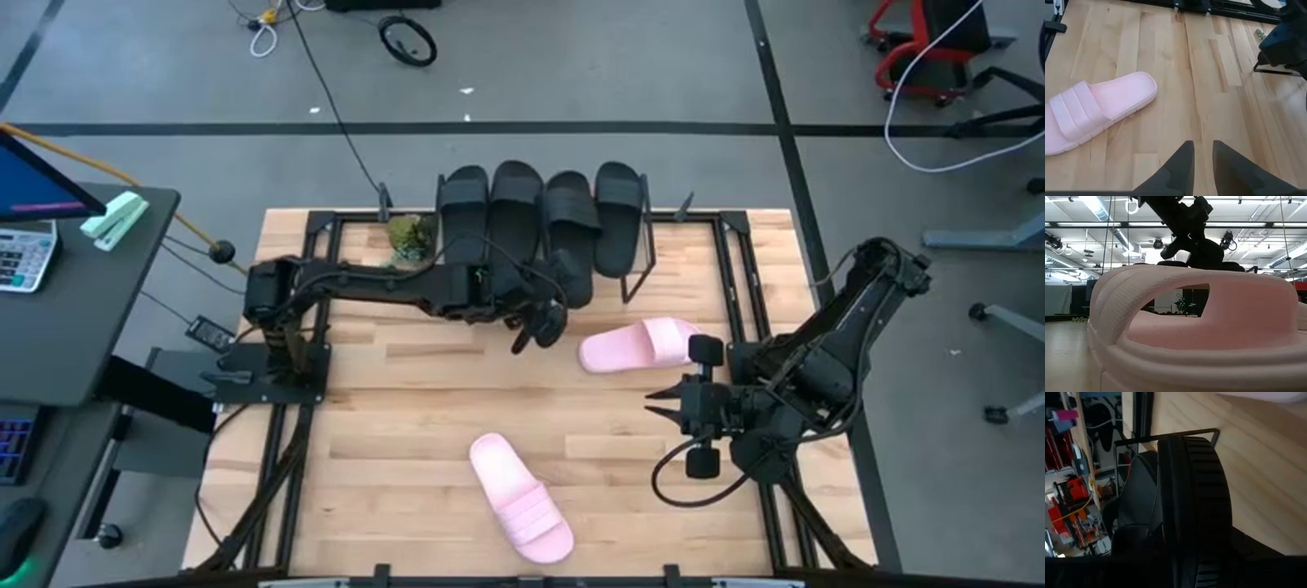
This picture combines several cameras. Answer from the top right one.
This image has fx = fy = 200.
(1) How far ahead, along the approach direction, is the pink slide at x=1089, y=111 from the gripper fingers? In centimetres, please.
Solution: 22
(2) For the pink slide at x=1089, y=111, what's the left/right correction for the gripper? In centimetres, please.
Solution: left 18
